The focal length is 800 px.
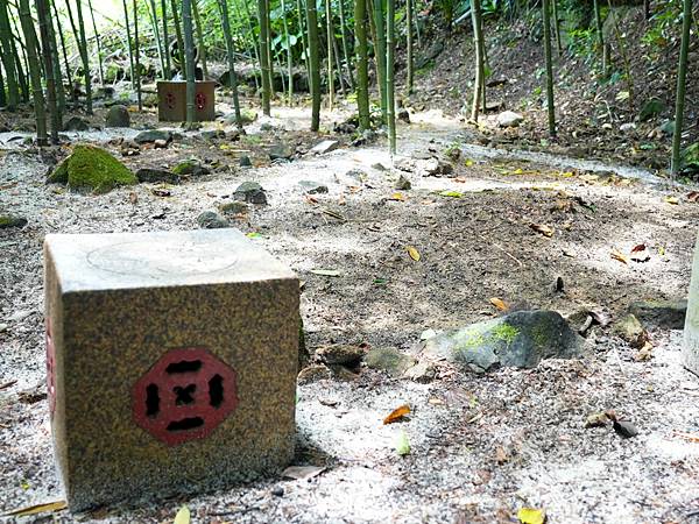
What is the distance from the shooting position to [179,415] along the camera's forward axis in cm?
191

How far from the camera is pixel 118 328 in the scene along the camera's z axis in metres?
1.79

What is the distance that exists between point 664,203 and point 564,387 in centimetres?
263

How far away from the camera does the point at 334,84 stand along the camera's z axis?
12398 mm

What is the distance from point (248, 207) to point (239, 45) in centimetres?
1077

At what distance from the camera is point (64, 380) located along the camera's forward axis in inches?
70.2

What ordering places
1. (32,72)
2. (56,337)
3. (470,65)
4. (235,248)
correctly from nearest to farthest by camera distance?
(56,337) → (235,248) → (32,72) → (470,65)

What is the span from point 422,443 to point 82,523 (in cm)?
93

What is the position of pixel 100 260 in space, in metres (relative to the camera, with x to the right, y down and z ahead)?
(-0.61, 0.00, 1.97)

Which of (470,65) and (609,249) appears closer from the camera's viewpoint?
(609,249)

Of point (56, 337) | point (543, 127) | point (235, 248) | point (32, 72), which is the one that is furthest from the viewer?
point (543, 127)

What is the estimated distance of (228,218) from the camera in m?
4.36

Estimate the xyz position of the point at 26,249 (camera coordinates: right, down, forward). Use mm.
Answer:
(-1574, -60, 3918)

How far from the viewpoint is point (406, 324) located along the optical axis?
3.16 metres

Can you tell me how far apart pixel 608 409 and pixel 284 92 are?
34.4 feet

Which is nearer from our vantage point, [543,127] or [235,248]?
[235,248]

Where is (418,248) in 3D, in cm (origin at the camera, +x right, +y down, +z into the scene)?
(33, -6, 389)

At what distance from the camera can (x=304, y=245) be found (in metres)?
3.97

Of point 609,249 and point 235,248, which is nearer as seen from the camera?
point 235,248

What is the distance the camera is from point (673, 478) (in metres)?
2.07

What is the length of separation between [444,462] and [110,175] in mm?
3493

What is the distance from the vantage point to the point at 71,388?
5.86 ft

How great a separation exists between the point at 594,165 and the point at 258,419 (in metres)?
4.75
